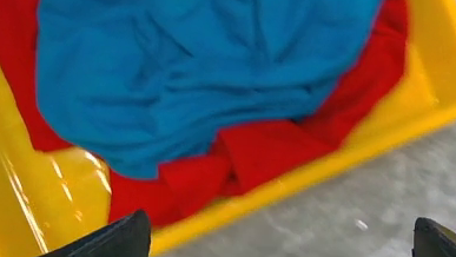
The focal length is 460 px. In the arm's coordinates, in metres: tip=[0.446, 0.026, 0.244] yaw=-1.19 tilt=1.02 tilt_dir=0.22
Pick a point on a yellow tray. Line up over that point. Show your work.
Yellow tray: pixel (25, 203)
Going straight down, the gripper lands at: (227, 226)
Offset right in the picture ≈ -0.142 m
Offset up in the picture ≈ 0.015 m
Picture right, in the arm's axes = (cos(yaw), sin(yaw)) = (cos(-1.19), sin(-1.19)) = (0.372, -0.928)
Picture up, in the arm's axes = (-sin(yaw), cos(yaw)) = (0.928, 0.372)
Move = offset right × picture right + offset up × picture up = -0.142 × (0.372, -0.928) + 0.015 × (0.928, 0.372) = (-0.039, 0.137) m
Goal = tip + move = (0.446, 0.026) + (-0.039, 0.137) = (0.407, 0.163) m
Distance to move = √((-0.039)² + 0.137²) = 0.142 m
Lined up before moving (within 0.02 m)? 0.142 ≥ 0.02, so no
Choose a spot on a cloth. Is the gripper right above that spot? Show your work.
Cloth: pixel (196, 18)
Going straight down, the gripper lands at: (227, 226)
Offset right in the picture ≈ -0.026 m
Offset up in the picture ≈ 0.142 m
Picture right, in the arm's axes = (cos(yaw), sin(yaw)) = (cos(-1.19), sin(-1.19)) = (0.372, -0.928)
Picture up, in the arm's axes = (-sin(yaw), cos(yaw)) = (0.928, 0.372)
Move = offset right × picture right + offset up × picture up = -0.026 × (0.372, -0.928) + 0.142 × (0.928, 0.372) = (0.122, 0.077) m
Goal = tip + move = (0.446, 0.026) + (0.122, 0.077) = (0.568, 0.103) m
Distance to move = √(0.122² + 0.077²) = 0.144 m
Lined up (within 0.02 m)? 0.144 ≥ 0.02, so no
